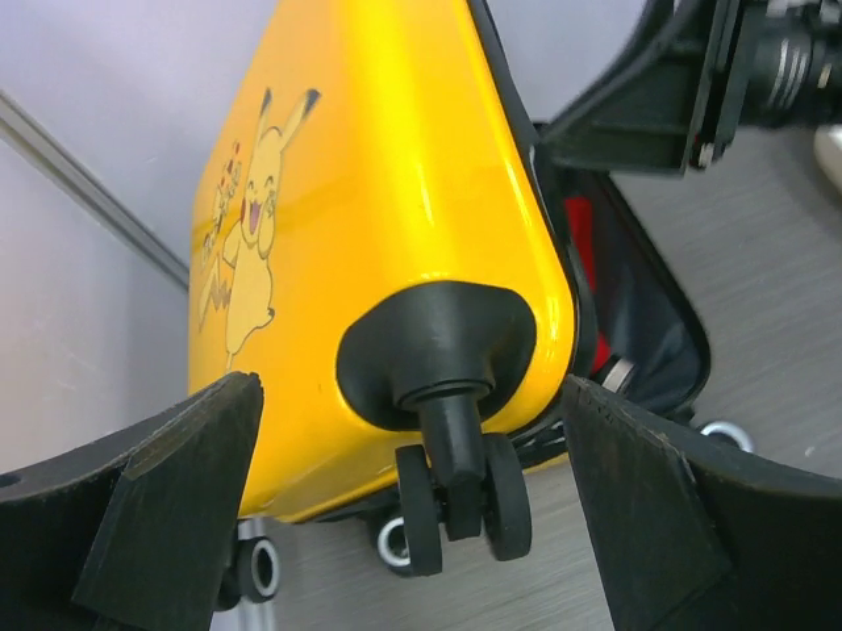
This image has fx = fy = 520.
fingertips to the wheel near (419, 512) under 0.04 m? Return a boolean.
false
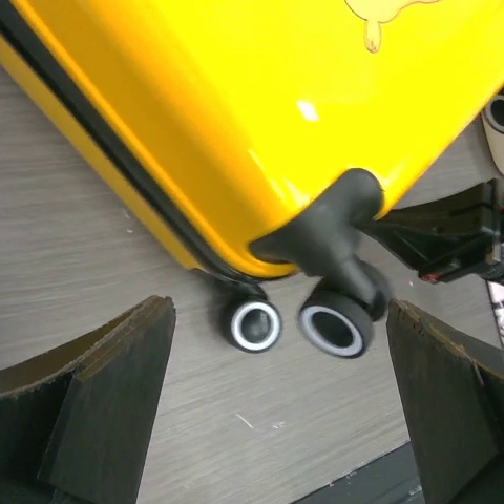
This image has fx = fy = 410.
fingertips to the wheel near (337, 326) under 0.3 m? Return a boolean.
true
